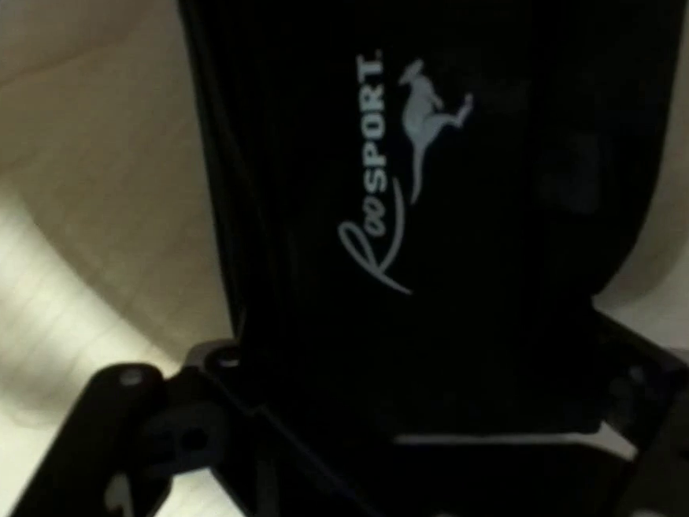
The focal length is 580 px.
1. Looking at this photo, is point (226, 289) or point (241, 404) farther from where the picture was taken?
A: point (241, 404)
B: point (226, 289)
B
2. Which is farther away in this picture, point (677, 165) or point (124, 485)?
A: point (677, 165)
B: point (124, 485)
A
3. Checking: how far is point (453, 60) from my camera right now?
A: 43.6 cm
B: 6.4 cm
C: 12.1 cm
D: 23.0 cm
C
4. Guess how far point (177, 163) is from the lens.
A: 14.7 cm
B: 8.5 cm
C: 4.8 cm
A
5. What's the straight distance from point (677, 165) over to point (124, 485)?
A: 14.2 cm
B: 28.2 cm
A
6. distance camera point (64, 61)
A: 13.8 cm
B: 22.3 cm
A
